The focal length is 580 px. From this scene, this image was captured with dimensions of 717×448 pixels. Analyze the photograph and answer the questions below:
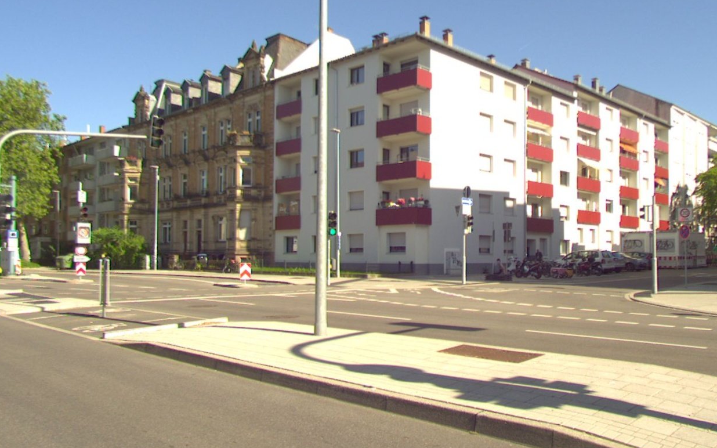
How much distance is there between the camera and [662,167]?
200 feet

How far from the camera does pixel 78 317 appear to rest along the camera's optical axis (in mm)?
14422

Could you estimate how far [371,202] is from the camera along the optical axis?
123 ft

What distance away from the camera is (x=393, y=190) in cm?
3785

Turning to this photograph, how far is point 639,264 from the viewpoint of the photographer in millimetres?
40227

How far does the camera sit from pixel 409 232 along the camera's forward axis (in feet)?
116

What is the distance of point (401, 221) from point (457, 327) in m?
23.6

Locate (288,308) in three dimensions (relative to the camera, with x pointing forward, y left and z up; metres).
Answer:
(16.83, 2.00, -2.38)

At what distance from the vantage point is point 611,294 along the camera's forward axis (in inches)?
870

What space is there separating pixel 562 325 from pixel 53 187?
65680 mm

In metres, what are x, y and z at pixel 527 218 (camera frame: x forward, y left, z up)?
(42.35, -12.63, 0.42)

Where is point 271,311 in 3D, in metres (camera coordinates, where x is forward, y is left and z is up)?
(15.73, 2.30, -2.29)

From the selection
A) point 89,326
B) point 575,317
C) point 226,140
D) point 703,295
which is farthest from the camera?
point 226,140

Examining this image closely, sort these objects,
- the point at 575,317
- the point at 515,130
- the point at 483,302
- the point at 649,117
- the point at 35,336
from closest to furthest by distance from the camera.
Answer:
the point at 35,336 < the point at 575,317 < the point at 483,302 < the point at 515,130 < the point at 649,117

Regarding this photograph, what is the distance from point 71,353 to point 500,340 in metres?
6.86

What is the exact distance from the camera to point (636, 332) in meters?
10.9

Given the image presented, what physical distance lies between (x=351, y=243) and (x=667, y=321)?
26896 millimetres

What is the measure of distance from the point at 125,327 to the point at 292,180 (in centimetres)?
3354

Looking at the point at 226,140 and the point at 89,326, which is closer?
the point at 89,326

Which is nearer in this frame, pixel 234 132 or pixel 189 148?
pixel 234 132

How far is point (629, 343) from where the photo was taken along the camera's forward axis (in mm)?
9091

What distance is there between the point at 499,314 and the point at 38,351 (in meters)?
10.4

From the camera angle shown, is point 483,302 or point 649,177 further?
point 649,177
